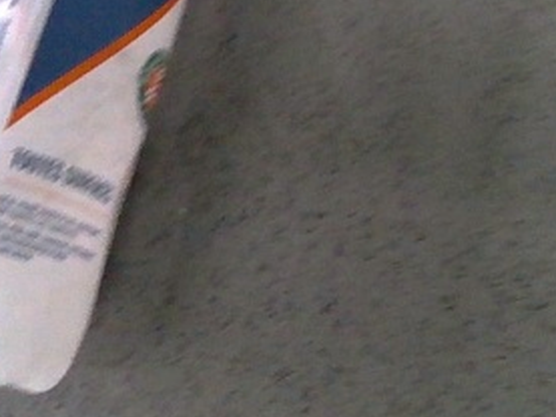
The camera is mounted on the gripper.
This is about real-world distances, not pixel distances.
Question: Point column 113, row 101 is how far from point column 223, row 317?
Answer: roughly 3.6 inches

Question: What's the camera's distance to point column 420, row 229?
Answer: roughly 12.0 inches

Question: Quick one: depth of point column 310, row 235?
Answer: roughly 12.2 inches

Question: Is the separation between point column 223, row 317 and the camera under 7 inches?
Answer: no

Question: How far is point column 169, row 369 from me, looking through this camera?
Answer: roughly 12.0 inches

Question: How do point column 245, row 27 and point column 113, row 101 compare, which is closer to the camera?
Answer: point column 113, row 101

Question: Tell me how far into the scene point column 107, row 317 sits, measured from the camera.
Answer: roughly 12.3 inches

